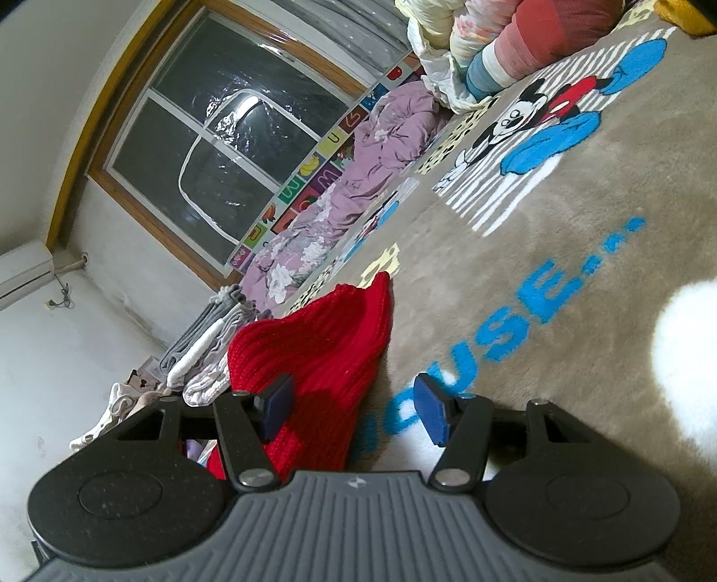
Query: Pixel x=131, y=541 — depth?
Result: Depth: 0.03m.
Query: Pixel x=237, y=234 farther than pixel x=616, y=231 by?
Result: Estimated 1.78m.
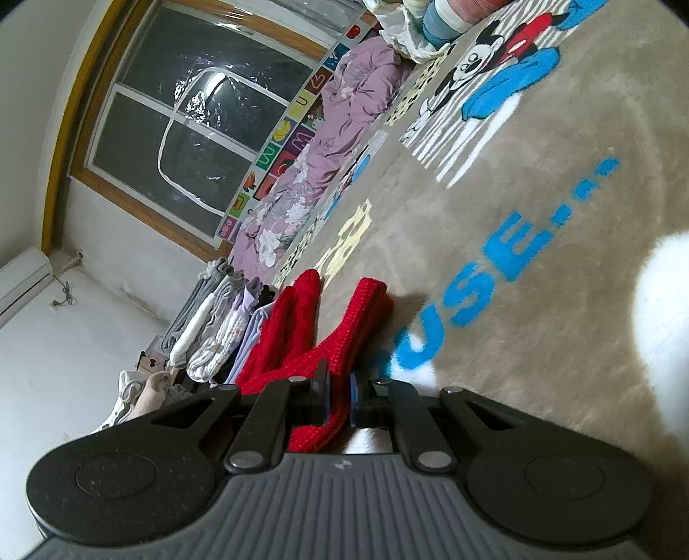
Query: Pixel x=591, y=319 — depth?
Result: Depth: 0.06m.
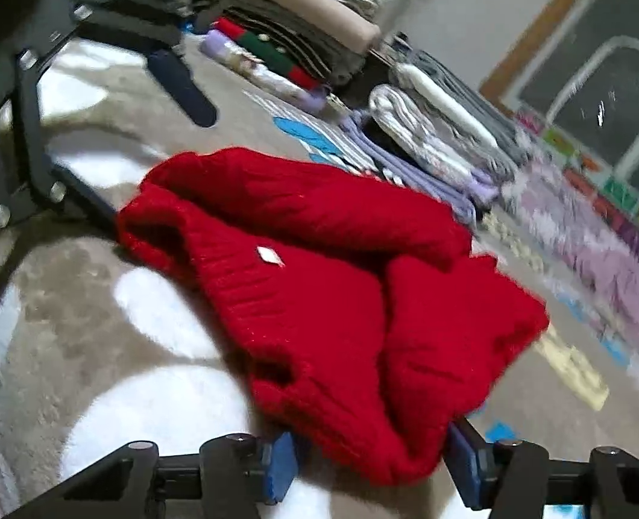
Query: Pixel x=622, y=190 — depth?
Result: Depth: 1.50m.
